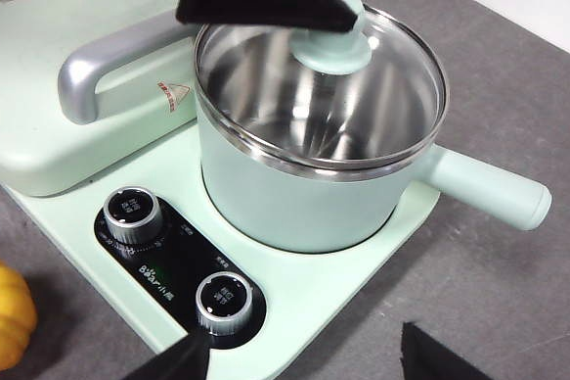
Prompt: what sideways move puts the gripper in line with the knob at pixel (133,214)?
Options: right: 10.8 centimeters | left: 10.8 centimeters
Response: left: 10.8 centimeters

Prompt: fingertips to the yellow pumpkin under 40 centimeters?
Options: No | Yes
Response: Yes

